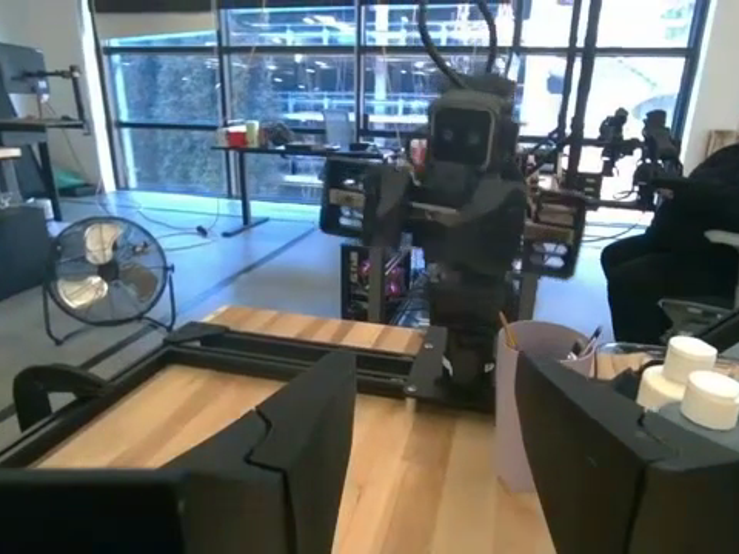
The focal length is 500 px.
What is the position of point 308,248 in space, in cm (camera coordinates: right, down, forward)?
(-50.3, -23.7, 419.8)

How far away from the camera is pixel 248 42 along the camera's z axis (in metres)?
4.680

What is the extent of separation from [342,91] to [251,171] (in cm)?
118.2

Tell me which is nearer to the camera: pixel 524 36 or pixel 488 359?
pixel 488 359

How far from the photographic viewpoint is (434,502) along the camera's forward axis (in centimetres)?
40.7

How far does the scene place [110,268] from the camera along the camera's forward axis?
2.708 metres

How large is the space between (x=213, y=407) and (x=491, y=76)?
42.7cm

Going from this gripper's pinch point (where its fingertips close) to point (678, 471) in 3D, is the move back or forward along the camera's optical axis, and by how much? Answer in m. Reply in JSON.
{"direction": "back", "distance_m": 0.053}

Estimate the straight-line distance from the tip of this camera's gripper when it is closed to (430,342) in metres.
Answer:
0.531

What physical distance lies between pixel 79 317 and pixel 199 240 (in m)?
1.836

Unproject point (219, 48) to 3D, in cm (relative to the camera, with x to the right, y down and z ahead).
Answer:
(-139.6, -213.3, 470.8)

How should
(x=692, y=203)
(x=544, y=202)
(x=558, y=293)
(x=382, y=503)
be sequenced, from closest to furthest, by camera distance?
(x=544, y=202) < (x=382, y=503) < (x=692, y=203) < (x=558, y=293)

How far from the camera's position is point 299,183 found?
485.5cm

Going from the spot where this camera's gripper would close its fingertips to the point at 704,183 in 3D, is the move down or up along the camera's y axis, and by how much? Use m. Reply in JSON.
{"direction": "up", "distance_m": 0.328}

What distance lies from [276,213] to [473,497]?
4775mm

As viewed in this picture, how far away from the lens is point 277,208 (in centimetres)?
498.5

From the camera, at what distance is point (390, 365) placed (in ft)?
1.977

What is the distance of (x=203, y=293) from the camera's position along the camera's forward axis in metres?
3.169

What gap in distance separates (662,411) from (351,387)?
0.888ft

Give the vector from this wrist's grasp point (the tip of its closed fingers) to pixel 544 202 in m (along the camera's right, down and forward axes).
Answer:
(0.102, -0.070, 0.219)

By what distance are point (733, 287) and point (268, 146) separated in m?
3.734

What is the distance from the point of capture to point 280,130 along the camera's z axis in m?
4.529

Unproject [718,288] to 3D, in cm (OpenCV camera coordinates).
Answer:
(114.8, 3.8, 157.8)

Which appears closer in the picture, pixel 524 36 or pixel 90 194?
pixel 524 36

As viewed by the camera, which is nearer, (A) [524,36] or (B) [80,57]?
(A) [524,36]

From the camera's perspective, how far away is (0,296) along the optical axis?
3.067m

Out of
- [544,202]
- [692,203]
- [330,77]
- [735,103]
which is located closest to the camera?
[544,202]
